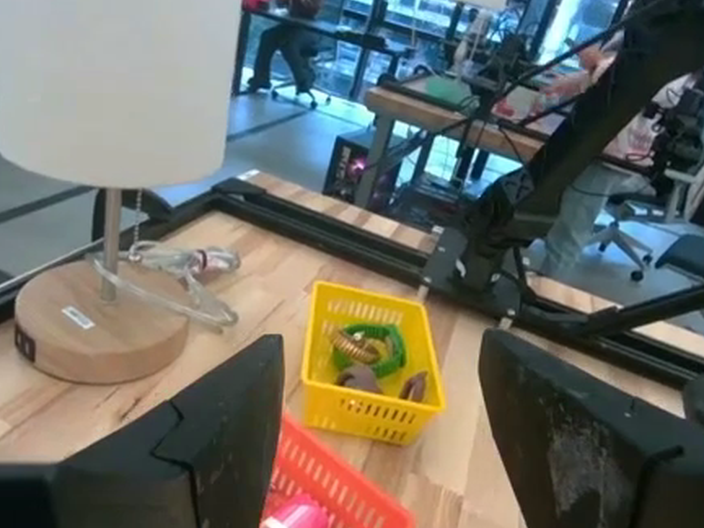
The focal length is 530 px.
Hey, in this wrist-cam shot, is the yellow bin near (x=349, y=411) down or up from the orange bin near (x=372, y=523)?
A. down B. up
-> B
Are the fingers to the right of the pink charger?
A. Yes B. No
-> A
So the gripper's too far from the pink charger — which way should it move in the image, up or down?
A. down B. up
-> A
